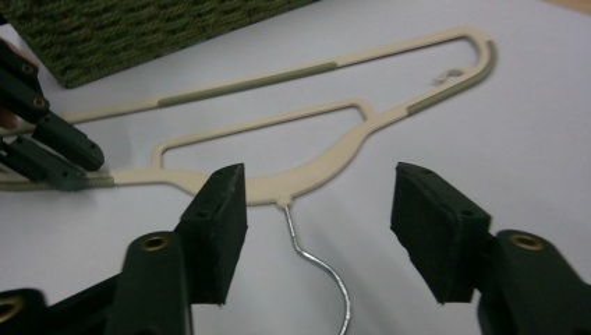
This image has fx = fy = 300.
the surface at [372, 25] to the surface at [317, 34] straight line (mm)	56
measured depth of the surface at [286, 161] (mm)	197
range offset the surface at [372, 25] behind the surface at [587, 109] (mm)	92
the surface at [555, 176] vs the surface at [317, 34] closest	surface at [555, 176]
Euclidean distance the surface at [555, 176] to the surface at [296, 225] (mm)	154
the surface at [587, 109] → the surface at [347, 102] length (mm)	163
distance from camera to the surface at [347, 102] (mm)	228
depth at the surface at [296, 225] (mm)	168
